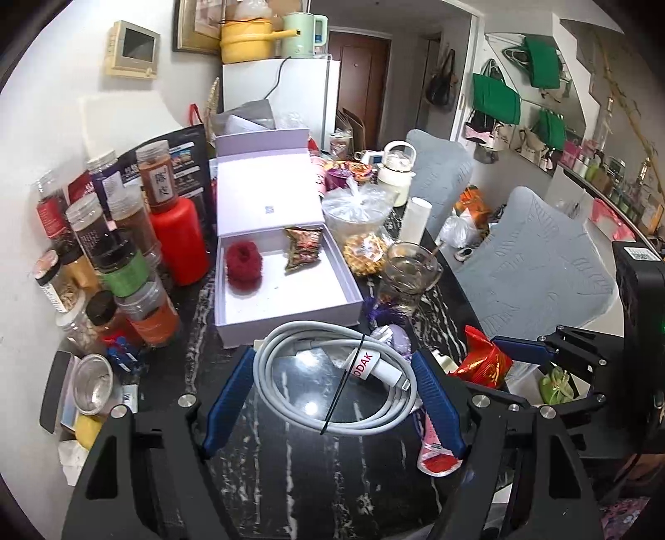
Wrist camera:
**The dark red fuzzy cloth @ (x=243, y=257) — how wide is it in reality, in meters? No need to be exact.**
Maybe 0.06 meters.

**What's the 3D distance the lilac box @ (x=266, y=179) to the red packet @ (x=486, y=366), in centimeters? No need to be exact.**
Around 54 centimeters.

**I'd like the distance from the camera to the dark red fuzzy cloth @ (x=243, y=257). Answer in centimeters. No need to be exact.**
Close to 46 centimeters.

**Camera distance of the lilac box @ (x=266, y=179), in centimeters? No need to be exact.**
I'd estimate 53 centimeters.

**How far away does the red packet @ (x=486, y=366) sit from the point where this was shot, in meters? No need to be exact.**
Maybe 0.14 meters.

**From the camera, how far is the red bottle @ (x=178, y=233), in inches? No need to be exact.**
Looks like 15 inches.

